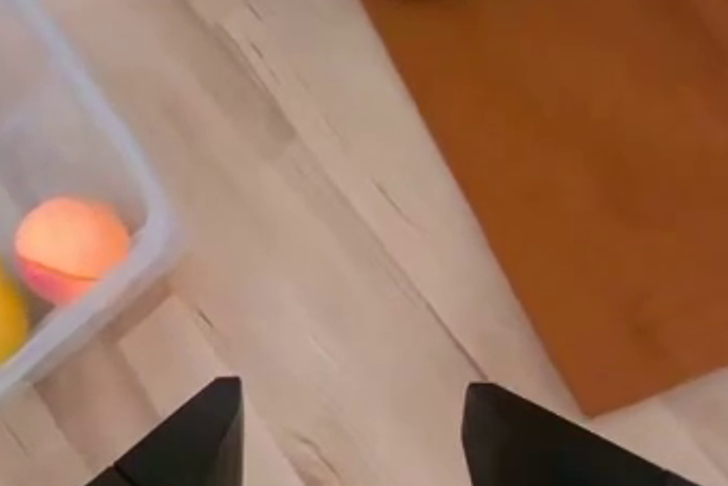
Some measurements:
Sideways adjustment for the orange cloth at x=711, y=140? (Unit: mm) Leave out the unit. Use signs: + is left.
-154
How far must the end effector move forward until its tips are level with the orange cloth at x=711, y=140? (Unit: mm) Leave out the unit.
169
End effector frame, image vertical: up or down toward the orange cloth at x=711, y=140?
up
